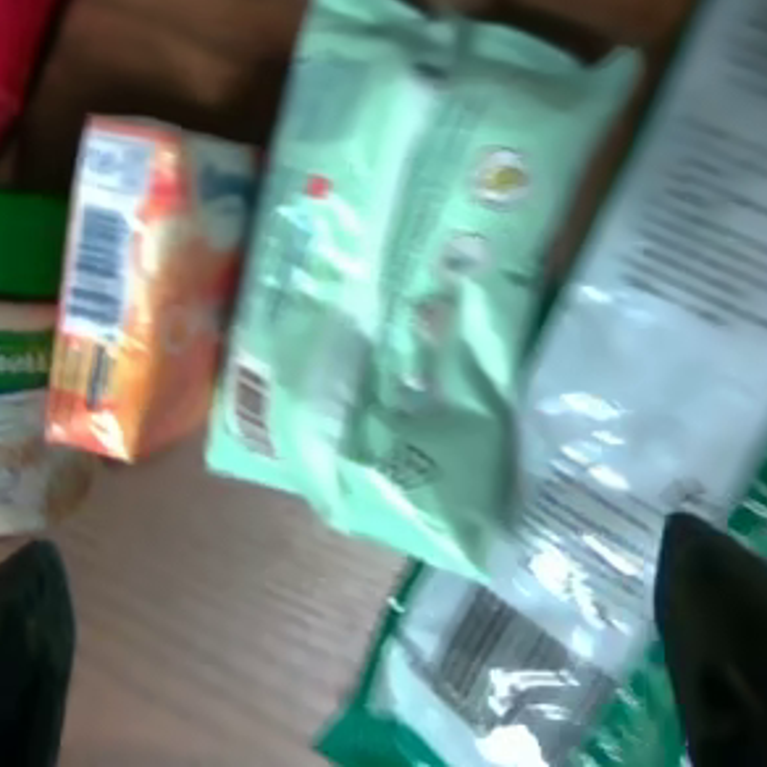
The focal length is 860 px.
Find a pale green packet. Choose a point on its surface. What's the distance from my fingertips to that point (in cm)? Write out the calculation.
Where the fingertips would meet: at (339, 604), depth ≈ 9.5 cm
Pale green packet: at (445, 119), depth ≈ 18.7 cm
Forward = object depth - fingertip depth = 18.7 - 9.5 = 9.2 cm
Right of the fingertips ≈ 2.3 cm
Down from the fingertips ≈ -7.2 cm
Distance = sqrt(forward^2 + right^2 + down^2) = sqrt(9.2^2 + 2.3^2 + (-7.2)^2) = 11.9 cm
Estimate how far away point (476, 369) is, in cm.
19.1
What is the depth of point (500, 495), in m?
0.196
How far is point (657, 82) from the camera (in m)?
0.190
